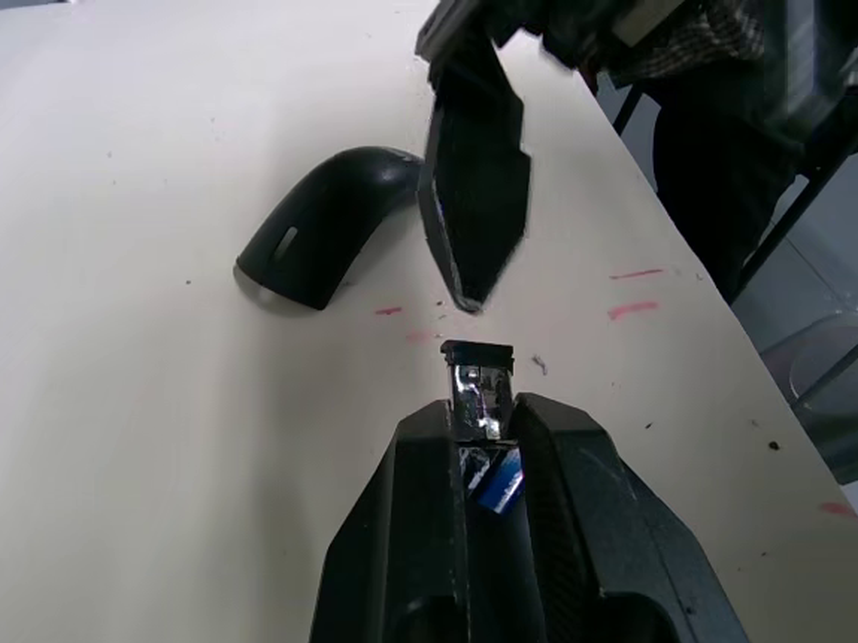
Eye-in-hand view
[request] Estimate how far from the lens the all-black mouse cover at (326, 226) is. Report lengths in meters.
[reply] about 0.263 meters
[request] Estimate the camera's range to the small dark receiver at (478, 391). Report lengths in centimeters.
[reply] about 11.0 centimeters
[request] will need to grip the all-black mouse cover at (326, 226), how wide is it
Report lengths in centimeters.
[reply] about 4.2 centimeters
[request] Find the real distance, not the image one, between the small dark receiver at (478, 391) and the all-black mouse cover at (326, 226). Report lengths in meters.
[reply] about 0.176 meters
